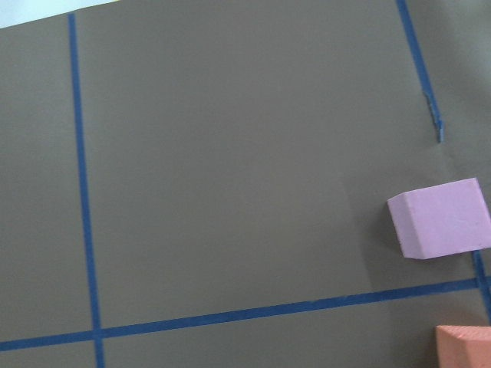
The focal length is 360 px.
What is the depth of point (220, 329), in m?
0.372
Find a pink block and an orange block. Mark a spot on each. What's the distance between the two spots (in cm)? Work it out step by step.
Pink block: pixel (440, 220), depth ≈ 30.4 cm
Orange block: pixel (464, 345), depth ≈ 28.7 cm
Difference in the image plane ≈ 10.1 cm
Depth difference = 30.4 − 28.7 = 1.7 cm
Total distance = √(difference in the image plane² + depth difference²) = √(10.1² + 1.7²) = 10.2 cm
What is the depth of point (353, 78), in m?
0.399
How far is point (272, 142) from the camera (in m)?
0.399
